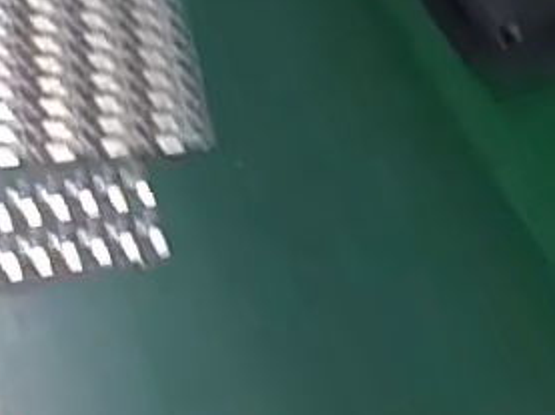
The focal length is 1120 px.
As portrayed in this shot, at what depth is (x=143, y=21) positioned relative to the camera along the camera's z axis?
0.439m

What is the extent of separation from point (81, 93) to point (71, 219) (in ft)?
0.183

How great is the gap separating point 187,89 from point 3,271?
0.104 m

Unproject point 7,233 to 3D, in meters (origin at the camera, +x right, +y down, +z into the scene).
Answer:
(-0.092, 0.009, 0.377)

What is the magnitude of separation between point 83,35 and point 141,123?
0.155ft

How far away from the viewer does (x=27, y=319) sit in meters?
0.365

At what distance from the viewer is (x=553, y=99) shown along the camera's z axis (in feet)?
1.531

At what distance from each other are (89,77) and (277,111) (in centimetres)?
7.3

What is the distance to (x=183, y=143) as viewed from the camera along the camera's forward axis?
0.412 metres

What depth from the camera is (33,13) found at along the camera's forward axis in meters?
0.436

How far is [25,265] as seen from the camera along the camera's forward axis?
0.372 meters

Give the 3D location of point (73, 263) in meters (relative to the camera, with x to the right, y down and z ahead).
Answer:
(-0.070, 0.019, 0.377)

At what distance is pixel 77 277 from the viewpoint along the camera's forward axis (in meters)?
0.374

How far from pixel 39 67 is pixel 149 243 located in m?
0.087

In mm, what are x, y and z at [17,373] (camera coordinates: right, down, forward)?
(-86, 55, 364)

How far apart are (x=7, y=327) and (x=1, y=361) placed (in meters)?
0.011

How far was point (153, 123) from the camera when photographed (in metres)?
0.414

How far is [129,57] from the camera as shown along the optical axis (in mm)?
430
